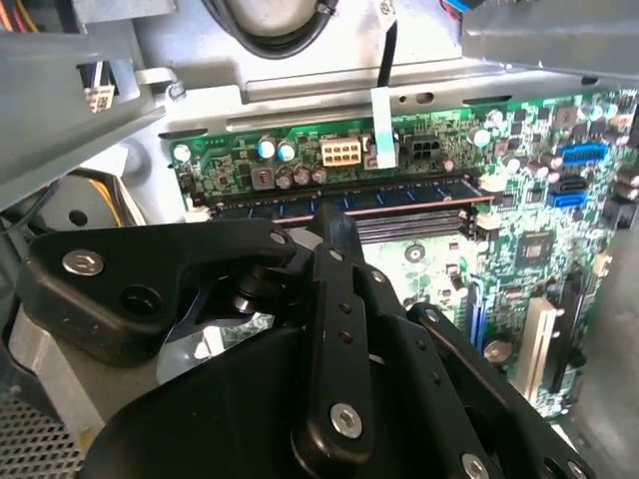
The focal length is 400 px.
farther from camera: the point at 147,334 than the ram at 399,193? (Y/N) N
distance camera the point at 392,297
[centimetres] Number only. 11.6
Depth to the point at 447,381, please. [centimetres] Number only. 8.3
